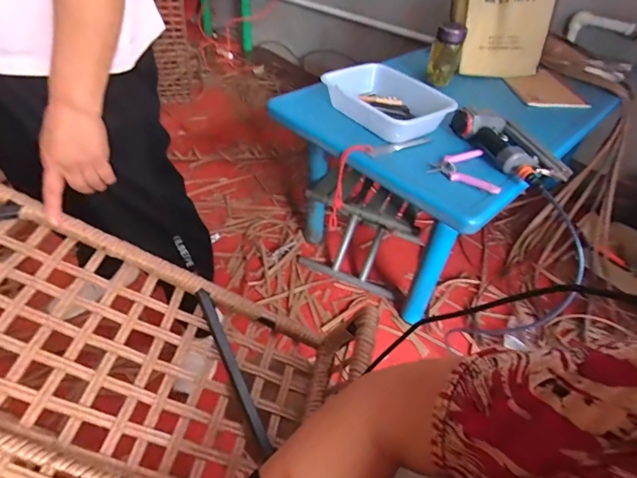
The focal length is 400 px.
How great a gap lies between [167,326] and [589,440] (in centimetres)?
45.4

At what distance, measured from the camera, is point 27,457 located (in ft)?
1.217

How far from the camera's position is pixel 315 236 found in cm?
144.7

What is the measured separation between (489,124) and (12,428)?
3.589 ft

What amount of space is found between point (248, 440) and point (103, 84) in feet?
1.504

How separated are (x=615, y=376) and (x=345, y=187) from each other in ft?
4.706

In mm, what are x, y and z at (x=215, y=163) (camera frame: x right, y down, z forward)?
(-457, -335, 1761)

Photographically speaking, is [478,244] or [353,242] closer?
[353,242]

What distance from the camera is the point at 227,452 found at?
0.463 m

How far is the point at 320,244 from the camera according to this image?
1423 mm

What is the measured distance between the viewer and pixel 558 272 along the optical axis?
1.612 m

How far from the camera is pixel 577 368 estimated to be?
0.212 m

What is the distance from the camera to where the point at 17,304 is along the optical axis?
0.446 meters

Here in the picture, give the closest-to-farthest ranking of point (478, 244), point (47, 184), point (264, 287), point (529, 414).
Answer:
point (529, 414) < point (47, 184) < point (264, 287) < point (478, 244)

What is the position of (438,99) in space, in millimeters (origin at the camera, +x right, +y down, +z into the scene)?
(338, -393, 1117)

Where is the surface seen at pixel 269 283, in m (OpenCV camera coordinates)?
(-0.157, 0.141, 1.263)

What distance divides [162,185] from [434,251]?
777 millimetres

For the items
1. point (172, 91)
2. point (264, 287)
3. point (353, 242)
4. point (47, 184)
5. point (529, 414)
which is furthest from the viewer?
point (172, 91)

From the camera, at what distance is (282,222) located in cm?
151.5

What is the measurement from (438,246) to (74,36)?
0.977 metres

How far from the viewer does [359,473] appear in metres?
0.323

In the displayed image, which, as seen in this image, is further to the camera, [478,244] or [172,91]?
[172,91]

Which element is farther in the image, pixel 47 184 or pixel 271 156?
pixel 271 156
